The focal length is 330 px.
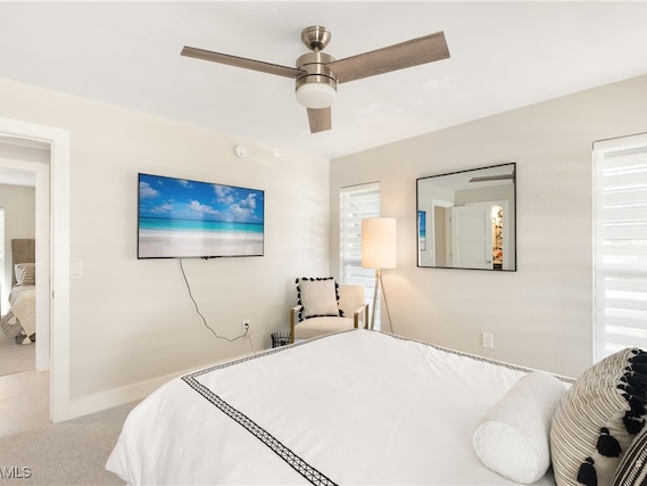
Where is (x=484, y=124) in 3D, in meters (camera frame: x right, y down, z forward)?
(1.47, -1.08, 3.04)

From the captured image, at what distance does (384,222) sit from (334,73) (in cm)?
201

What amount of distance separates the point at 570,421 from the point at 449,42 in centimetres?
190

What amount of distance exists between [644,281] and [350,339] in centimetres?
208

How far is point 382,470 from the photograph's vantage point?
3.22 feet

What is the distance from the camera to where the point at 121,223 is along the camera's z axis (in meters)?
2.77

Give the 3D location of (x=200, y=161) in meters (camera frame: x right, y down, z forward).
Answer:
(-1.22, -0.81, 3.23)

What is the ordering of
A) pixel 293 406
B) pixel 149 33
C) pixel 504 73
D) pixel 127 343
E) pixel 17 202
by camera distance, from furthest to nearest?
1. pixel 17 202
2. pixel 127 343
3. pixel 504 73
4. pixel 149 33
5. pixel 293 406

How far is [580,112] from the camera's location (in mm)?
2548

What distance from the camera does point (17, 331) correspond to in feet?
14.0

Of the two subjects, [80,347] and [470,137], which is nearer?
[80,347]

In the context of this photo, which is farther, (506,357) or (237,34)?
(506,357)

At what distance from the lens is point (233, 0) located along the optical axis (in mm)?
1541

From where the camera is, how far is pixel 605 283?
2.49m

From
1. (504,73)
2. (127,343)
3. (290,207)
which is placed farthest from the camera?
(290,207)

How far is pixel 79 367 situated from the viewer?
255 centimetres

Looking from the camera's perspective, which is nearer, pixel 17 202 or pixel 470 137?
pixel 470 137

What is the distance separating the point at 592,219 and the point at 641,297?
24.3 inches

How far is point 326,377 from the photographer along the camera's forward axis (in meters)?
1.65

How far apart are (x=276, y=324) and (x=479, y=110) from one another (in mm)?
3006

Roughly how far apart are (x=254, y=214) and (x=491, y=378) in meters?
2.66

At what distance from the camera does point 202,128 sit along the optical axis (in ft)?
10.6

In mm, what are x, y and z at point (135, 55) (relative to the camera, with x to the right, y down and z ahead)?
(-1153, -1152, 1992)
